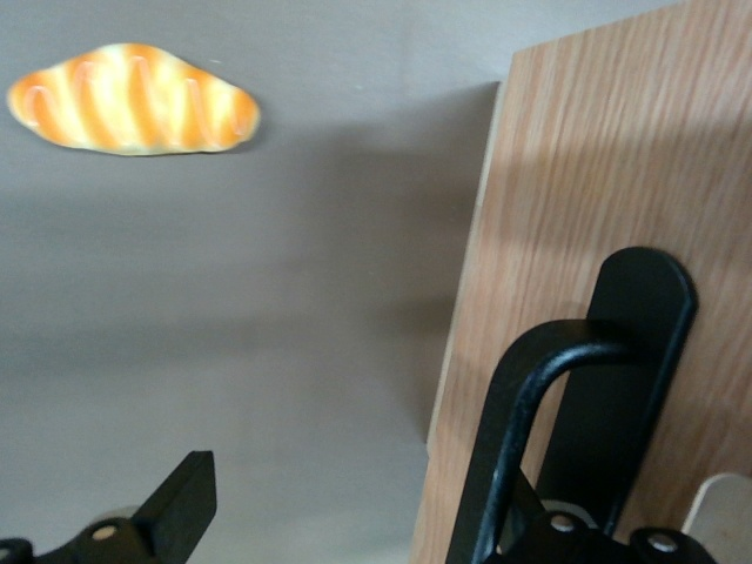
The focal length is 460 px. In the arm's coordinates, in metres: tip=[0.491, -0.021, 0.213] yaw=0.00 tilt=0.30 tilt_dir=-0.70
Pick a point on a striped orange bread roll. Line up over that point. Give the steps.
Striped orange bread roll: pixel (133, 99)
Going straight down, the gripper lands at: (299, 265)
Offset right in the image ≈ -0.090 m
Offset up in the image ≈ 0.119 m
Image right, in the arm's axes = (cos(yaw), sin(yaw)) = (cos(0.00), sin(0.00)) = (1.000, 0.000)
Image up, in the arm's axes = (-sin(yaw), cos(yaw)) = (0.000, 1.000)
Move = offset right · image right + offset up · image up = -0.090 · (1.000, 0.000) + 0.119 · (0.000, 1.000) = (-0.090, 0.119) m
Goal = tip + move = (0.491, -0.021) + (-0.090, 0.119) = (0.401, 0.098) m
Distance to move = √((-0.090)² + 0.119²) = 0.149 m
Lined up to begin with (within 0.02 m)? 0.149 ≥ 0.02, so no
